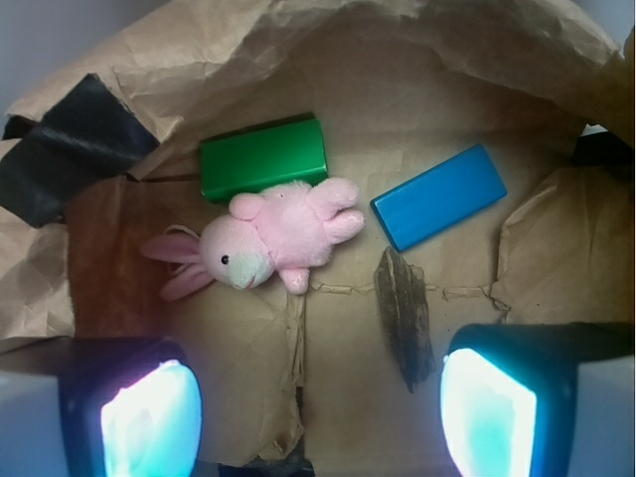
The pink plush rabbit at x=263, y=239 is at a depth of 0.148 metres.
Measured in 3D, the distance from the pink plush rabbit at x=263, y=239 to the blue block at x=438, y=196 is 0.088 metres.
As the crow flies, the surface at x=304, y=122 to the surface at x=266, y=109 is 0.019 metres.
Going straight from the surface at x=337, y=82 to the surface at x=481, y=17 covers 0.065 metres.
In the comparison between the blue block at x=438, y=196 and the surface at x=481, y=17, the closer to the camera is the surface at x=481, y=17.
